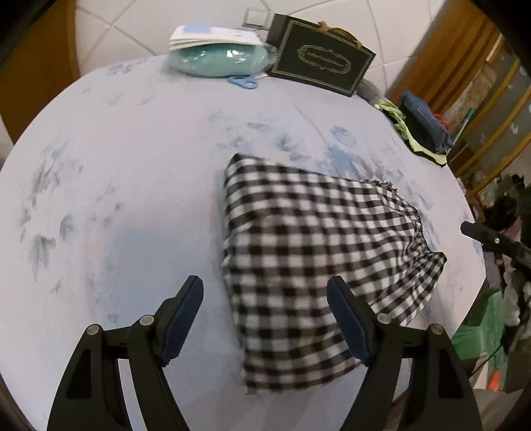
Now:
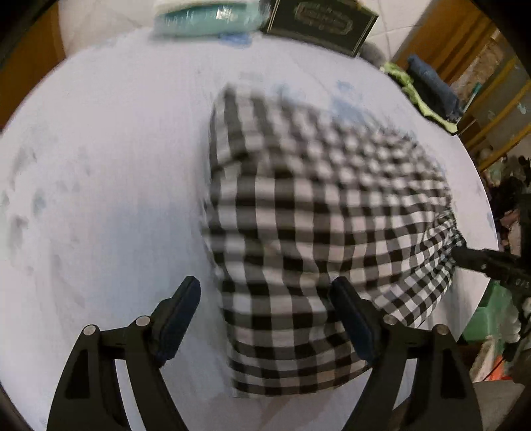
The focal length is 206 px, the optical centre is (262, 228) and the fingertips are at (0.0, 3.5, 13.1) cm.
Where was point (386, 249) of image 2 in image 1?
[364, 274]
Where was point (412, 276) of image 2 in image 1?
[390, 296]
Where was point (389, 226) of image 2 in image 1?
[364, 258]
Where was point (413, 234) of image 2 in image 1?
[385, 260]
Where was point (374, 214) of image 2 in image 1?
[350, 250]
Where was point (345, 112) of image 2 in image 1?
[338, 160]
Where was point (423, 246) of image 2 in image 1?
[399, 269]
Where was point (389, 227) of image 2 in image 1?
[363, 258]
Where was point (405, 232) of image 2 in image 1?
[378, 259]
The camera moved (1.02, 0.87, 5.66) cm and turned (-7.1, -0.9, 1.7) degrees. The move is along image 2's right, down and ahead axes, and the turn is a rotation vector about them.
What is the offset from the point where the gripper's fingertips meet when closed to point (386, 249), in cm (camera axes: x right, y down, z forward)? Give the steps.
Same point in image 1: (364, 274)
Lens distortion: too large to triangulate
Estimated depth ~ 13.7 cm
Right of the camera ~ 9.5 cm
Down from the camera ~ 1.6 cm
From the fingertips = (right, down, depth) - fingertips = (9.5, 1.6, 13.7) - (0.0, 3.5, 13.1) = (9.5, -1.9, 0.6) cm
If I closed now, would that point be between the fingertips? no
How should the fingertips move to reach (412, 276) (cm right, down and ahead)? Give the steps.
Same point in image 1: (390, 296)
Lens distortion: too large to triangulate
Estimated depth ~ 14.2 cm
Right of the camera ~ 13.1 cm
Down from the camera ~ 4.2 cm
From the fingertips = (right, down, depth) - fingertips = (13.1, 4.2, 14.2) - (0.0, 3.5, 13.1) = (13.1, 0.7, 1.1) cm
If I closed now, would that point be between the fingertips? no
